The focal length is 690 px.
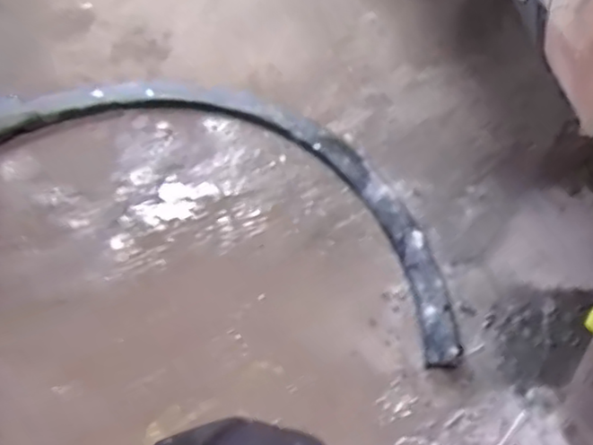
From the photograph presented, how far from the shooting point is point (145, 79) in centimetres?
111.3

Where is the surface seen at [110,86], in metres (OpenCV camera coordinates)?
(-0.299, -0.220, 1.133)

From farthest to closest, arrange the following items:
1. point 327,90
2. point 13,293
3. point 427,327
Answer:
point 327,90, point 13,293, point 427,327

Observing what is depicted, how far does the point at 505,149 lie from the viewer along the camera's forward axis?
3.348ft

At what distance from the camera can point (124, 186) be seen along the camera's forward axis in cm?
102.7

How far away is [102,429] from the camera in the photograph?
864 mm

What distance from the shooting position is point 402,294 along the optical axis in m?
0.925

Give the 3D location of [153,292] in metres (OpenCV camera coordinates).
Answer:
(-0.195, 0.096, 0.955)

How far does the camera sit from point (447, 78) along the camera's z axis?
1.077 m

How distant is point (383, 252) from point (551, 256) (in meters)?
0.230

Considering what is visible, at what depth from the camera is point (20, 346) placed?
930 millimetres

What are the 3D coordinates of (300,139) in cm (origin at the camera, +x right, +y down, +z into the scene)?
(0.7, -12.5, 104.3)

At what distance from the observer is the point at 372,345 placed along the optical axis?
2.931 feet

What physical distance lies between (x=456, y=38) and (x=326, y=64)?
24.1cm

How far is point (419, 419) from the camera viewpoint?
0.845 meters

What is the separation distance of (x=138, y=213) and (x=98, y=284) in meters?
0.114

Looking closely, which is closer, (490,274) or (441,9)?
(490,274)

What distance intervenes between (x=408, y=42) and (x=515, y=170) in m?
0.290

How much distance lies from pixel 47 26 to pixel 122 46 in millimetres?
153

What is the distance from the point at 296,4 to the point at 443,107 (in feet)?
1.127

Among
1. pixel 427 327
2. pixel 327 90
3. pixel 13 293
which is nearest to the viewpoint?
pixel 427 327

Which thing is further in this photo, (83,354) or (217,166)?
(217,166)
